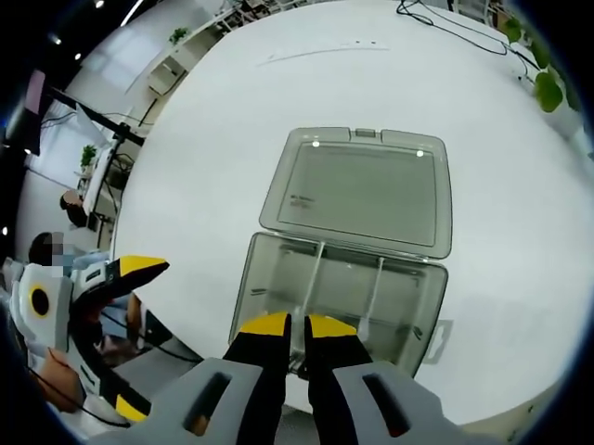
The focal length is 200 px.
3.1 inches: is point <316, 214> farther than that from the camera? Answer in JSON.

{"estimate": true}

In this picture, how far from the camera is point <258, 148> in inches? Answer in JSON.

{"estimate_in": 9.9}

Does the gap between the lens and point <291, 216> exceed 4.7 inches? Answer in JSON.

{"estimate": true}

Is point <329, 170> more distant from the camera than 3 inches? Answer in JSON.

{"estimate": true}

dist point <329, 170> to point <291, 216> in inches? Answer in JSON.

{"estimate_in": 2.2}

What's the camera depth reading for point <277, 177> in inches? Answer in JSON.

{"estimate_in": 7.4}

Find the distance between point <300, 163> and the camera. Report lengths in inches. Answer in JSON.

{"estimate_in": 7.5}

